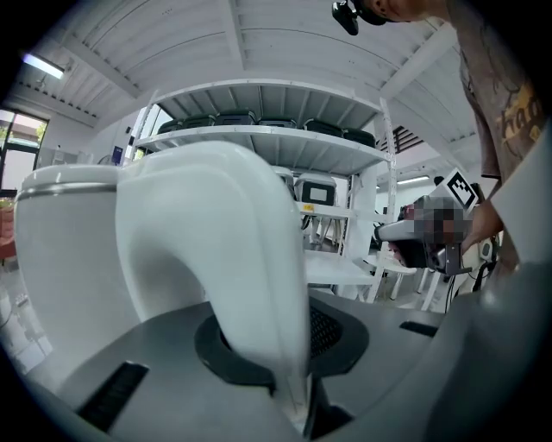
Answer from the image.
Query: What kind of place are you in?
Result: An indoor workshop or storage room.
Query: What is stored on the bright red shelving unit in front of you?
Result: The shelving is white, not red; it holds dark containers.
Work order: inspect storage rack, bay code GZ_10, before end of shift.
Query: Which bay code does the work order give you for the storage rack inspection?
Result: The work order gives the bay code as GZ_10.
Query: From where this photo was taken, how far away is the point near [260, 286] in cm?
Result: 5.0 cm.
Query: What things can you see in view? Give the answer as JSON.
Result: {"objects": ["large glossy white curved object", "white metal shelving unit", "dark containers on a shelf", "person's arm", "handheld device with a black and white square marker", "ceiling light"]}
